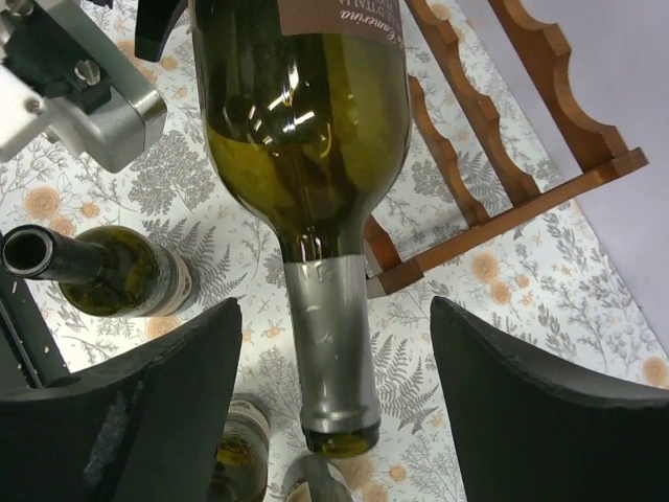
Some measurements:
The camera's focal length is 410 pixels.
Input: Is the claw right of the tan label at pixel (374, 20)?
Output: No.
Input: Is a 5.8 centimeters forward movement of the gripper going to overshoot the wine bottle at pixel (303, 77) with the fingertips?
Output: Yes.
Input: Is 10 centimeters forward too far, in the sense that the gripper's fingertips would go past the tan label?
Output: Yes.
